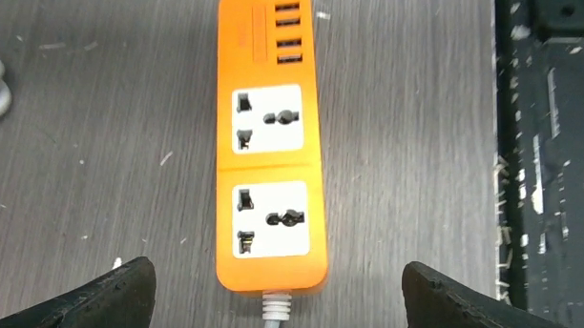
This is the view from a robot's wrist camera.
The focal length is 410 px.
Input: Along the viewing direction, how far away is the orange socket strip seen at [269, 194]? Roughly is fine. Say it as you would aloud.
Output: nineteen centimetres
